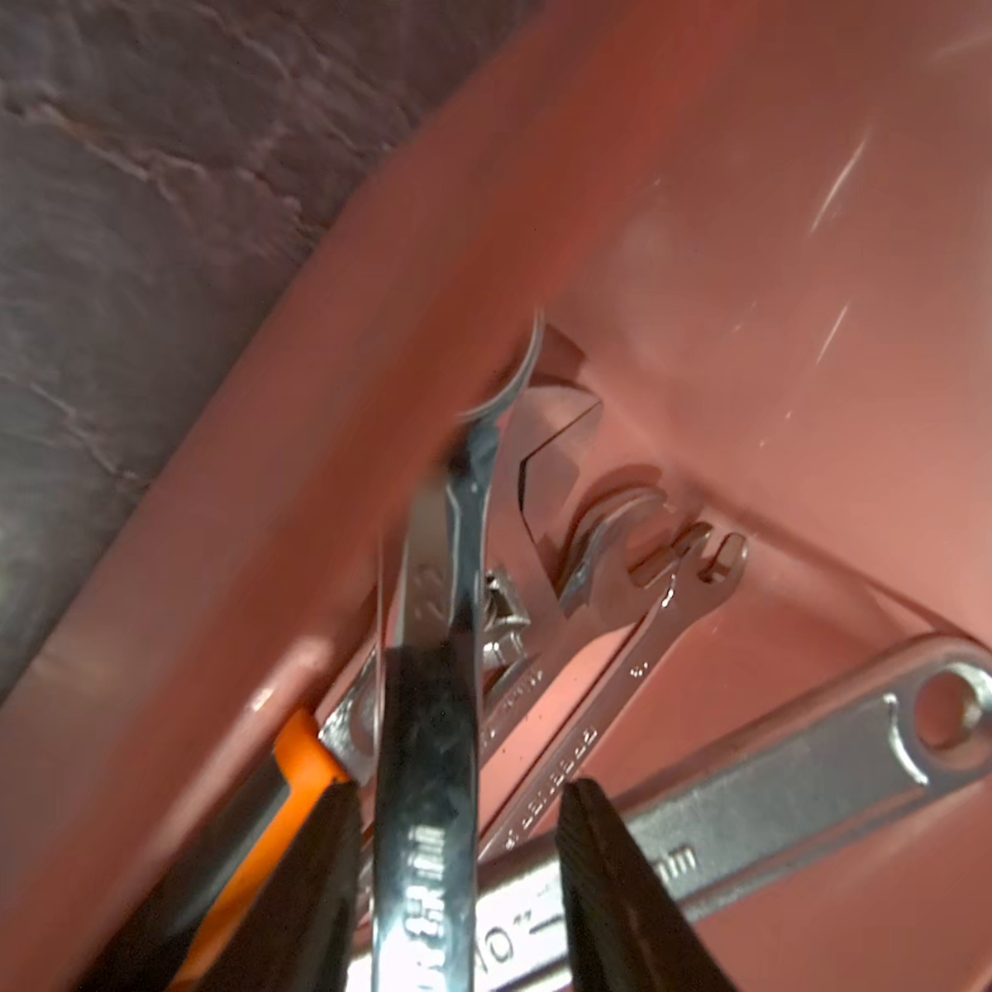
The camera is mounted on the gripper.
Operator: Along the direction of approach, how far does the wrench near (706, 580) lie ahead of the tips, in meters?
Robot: 0.059 m
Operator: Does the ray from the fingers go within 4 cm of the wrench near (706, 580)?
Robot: nope
